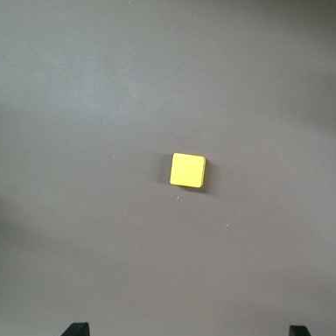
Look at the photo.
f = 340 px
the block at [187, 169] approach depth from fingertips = 0.384m.
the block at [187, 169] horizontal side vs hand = Left.
